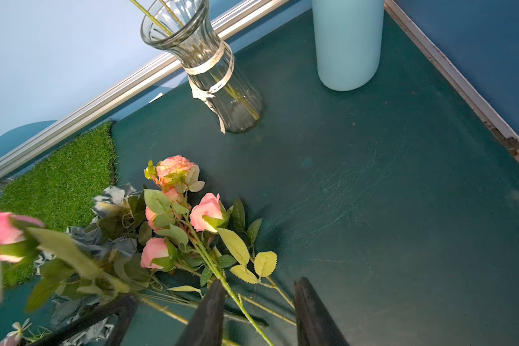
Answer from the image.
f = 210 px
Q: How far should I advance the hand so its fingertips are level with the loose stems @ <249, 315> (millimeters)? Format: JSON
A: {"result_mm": 134}
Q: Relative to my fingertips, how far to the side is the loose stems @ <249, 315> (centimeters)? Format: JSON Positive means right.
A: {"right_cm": -1.4}
